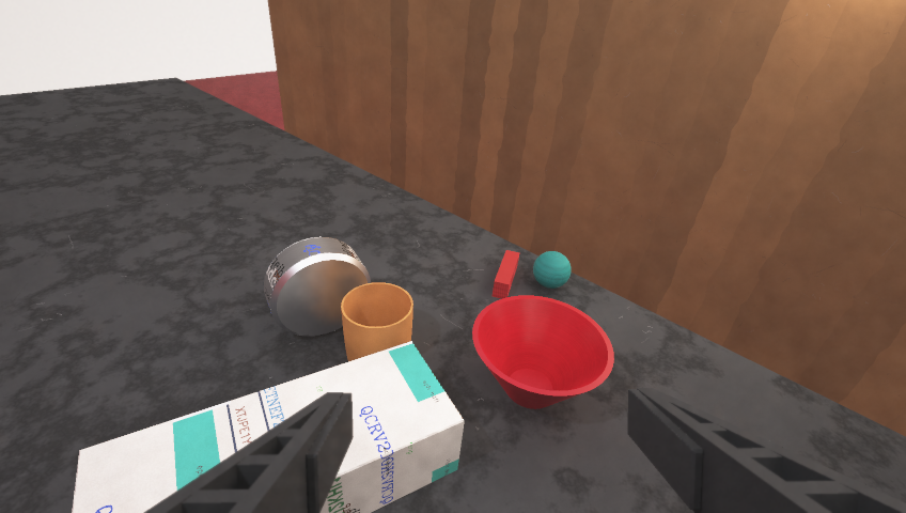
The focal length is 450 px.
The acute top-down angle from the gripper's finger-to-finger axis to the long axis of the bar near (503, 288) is 73°.
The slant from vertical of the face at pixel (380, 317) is 3°.
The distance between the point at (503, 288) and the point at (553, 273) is 5.4 cm.
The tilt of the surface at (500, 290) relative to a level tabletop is 90°.
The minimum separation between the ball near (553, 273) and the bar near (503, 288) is 1.8 cm.
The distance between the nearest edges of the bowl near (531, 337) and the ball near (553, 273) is 8.4 cm.
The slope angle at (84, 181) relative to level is 0°.
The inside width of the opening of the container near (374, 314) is 5.4 cm.
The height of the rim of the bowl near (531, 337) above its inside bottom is 5.2 cm.
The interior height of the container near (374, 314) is 5.2 cm.
